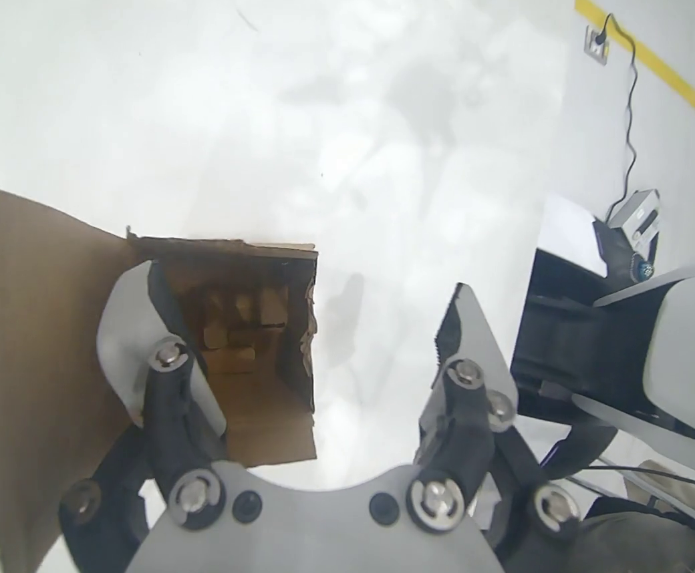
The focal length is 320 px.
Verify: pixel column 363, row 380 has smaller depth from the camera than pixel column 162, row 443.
no
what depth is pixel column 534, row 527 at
about 2.5 inches
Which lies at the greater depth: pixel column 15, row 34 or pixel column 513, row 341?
pixel column 513, row 341
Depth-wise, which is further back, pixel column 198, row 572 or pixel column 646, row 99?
pixel column 646, row 99
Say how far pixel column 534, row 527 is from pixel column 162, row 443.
about 3.1 inches
